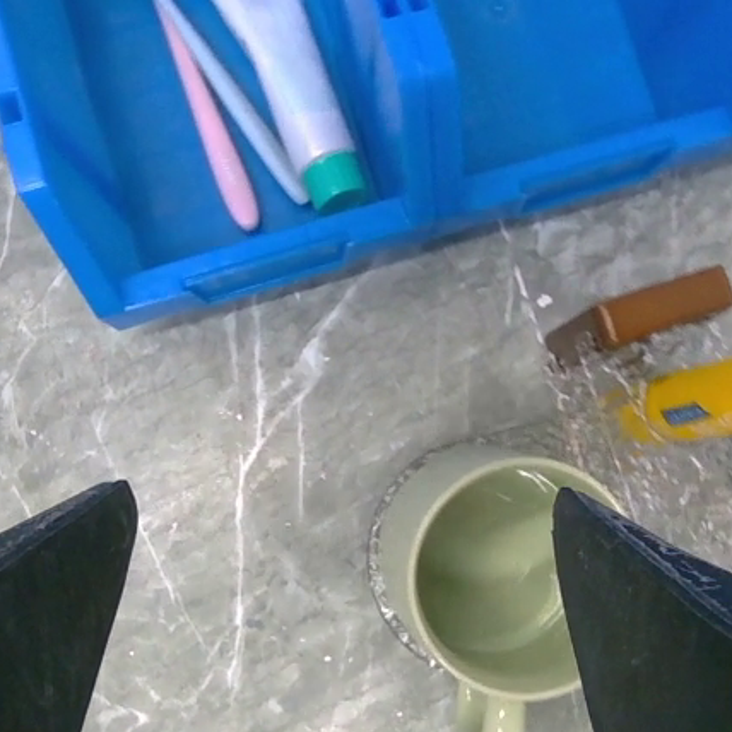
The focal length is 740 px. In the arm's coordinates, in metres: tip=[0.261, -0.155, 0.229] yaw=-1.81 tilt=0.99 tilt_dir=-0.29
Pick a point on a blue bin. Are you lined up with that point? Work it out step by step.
Blue bin: at (525, 103)
Going straight down, the gripper lands at: (327, 496)
Gap right in the picture ≈ 0.099 m
Gap up in the picture ≈ 0.202 m
Picture right, in the arm's axes = (cos(yaw), sin(yaw)) = (cos(-1.81), sin(-1.81)) = (-0.237, -0.972)
Picture up, in the arm's axes = (-sin(yaw), cos(yaw)) = (0.972, -0.237)
Move = gap right × picture right + gap up × picture up = 0.099 × (-0.237, -0.972) + 0.202 × (0.972, -0.237) = (0.173, -0.144) m
New position = tip + move = (0.261, -0.155) + (0.173, -0.144) = (0.434, -0.299) m
Distance to move = √(0.173² + (-0.144)²) = 0.225 m
Lined up (within 0.02 m)? 0.225 ≥ 0.02, so no
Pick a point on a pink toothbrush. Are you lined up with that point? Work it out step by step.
Pink toothbrush: at (230, 171)
Going straight down, the gripper lands at: (327, 496)
Gap right in the picture ≈ -0.050 m
Gap up in the picture ≈ 0.158 m
Picture right, in the arm's axes = (cos(yaw), sin(yaw)) = (cos(-1.81), sin(-1.81)) = (-0.237, -0.972)
Picture up, in the arm's axes = (-sin(yaw), cos(yaw)) = (0.972, -0.237)
Move = gap right × picture right + gap up × picture up = -0.050 × (-0.237, -0.972) + 0.158 × (0.972, -0.237) = (0.165, 0.011) m
New position = tip + move = (0.261, -0.155) + (0.165, 0.011) = (0.426, -0.144) m
Distance to move = √(0.165² + 0.011²) = 0.165 m
Lined up (within 0.02 m)? 0.165 ≥ 0.02, so no
